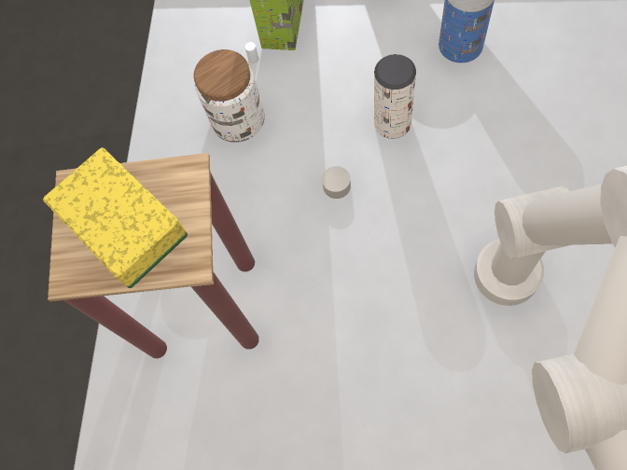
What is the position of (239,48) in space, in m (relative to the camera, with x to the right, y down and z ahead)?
(-0.116, -0.293, 1.058)

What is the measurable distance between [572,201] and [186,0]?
0.773 metres

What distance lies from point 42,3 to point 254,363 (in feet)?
6.307

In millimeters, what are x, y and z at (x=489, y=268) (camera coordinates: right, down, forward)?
(222, 42, 857)

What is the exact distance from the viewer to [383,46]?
3.397ft

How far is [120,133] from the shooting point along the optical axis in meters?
2.085

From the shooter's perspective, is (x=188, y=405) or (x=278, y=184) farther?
(x=278, y=184)

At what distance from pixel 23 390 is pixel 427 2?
1.451 meters

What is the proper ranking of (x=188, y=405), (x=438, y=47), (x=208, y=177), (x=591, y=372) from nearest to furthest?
(x=591, y=372) → (x=208, y=177) → (x=188, y=405) → (x=438, y=47)

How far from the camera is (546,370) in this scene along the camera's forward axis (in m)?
0.461

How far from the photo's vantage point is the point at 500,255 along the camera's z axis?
2.620ft

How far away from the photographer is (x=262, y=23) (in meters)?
0.995

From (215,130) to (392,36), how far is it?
1.019 ft

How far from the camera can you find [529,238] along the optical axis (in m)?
0.689

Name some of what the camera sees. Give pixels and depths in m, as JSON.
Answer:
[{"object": "cylinder", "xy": [336, 182], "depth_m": 0.933}, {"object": "jar", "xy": [229, 95], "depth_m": 0.884}, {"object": "can", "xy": [394, 95], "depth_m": 0.868}, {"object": "sponge", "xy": [116, 217], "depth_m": 0.604}]

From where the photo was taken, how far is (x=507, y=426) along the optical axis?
2.687 feet

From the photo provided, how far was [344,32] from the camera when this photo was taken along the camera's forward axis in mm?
1051
